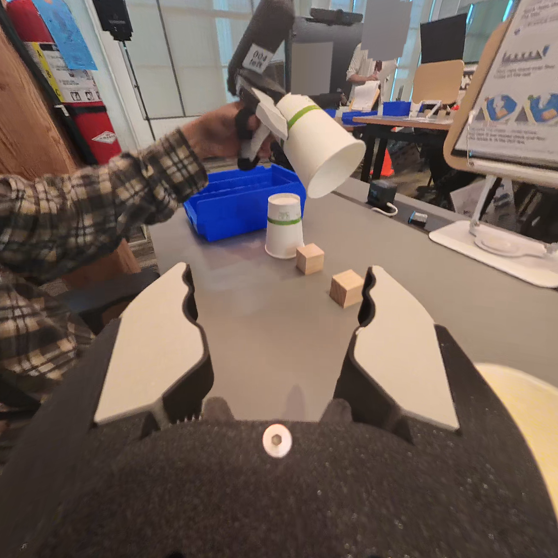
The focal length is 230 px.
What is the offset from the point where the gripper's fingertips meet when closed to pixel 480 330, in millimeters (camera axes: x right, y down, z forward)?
(286, 82, 189)

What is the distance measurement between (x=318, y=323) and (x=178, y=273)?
273 mm

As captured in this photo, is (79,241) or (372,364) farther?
(79,241)

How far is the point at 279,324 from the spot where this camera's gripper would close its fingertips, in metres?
0.223

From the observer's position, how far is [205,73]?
411.7 centimetres

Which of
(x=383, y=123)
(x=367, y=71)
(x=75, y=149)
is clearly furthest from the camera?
(x=367, y=71)

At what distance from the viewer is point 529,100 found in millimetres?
377

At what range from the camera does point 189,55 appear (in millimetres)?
3902

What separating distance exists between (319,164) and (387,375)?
0.840 feet

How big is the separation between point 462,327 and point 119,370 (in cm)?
41.5

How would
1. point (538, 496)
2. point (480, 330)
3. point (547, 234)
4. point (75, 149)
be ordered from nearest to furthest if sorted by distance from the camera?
point (538, 496)
point (480, 330)
point (75, 149)
point (547, 234)

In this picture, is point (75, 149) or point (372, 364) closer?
point (372, 364)

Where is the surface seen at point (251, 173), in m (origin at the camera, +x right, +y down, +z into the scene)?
(-0.084, -0.320, 0.707)

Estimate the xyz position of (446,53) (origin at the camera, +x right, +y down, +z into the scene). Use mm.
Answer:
(1125, -1509, 1570)

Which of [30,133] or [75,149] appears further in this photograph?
[75,149]

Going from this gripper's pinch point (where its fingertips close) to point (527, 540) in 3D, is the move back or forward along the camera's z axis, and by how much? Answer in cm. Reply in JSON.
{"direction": "back", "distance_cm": 10.3}

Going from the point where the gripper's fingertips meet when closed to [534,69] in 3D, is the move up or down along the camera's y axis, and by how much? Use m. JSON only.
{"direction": "up", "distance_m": 0.319}

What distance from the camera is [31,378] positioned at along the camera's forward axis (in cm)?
24.1

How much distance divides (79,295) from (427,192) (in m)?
3.439

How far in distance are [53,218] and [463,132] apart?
709 millimetres

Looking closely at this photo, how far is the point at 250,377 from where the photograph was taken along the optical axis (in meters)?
0.288

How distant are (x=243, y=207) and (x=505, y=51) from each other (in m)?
0.527

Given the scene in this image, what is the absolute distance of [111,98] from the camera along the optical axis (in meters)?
3.633

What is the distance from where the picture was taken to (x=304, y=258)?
42.9cm

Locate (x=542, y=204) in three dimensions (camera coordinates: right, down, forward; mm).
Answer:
(1096, -310, 974)

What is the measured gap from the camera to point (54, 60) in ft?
1.650

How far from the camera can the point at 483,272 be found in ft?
1.430
